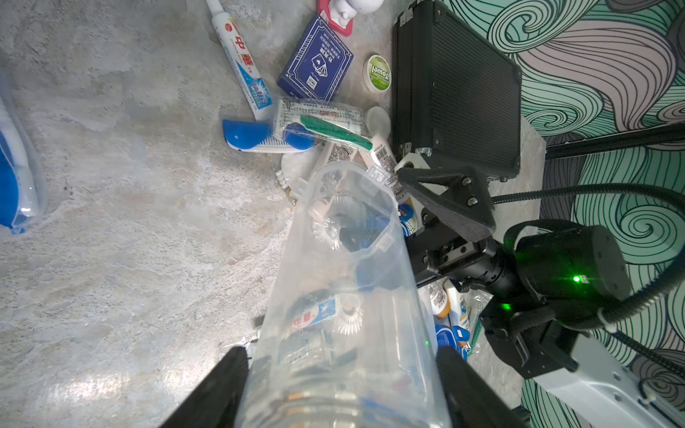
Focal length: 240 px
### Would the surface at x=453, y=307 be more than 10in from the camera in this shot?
Yes

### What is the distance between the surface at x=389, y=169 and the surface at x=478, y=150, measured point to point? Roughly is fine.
Roughly 6in in a straight line.

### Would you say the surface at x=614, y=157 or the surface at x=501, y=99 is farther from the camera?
The surface at x=614, y=157 sits farther back.

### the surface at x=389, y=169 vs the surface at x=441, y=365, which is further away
The surface at x=389, y=169 is farther.

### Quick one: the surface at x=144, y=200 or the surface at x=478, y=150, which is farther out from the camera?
The farther one is the surface at x=478, y=150.

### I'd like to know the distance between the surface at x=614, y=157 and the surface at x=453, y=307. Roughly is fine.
That's roughly 26in.

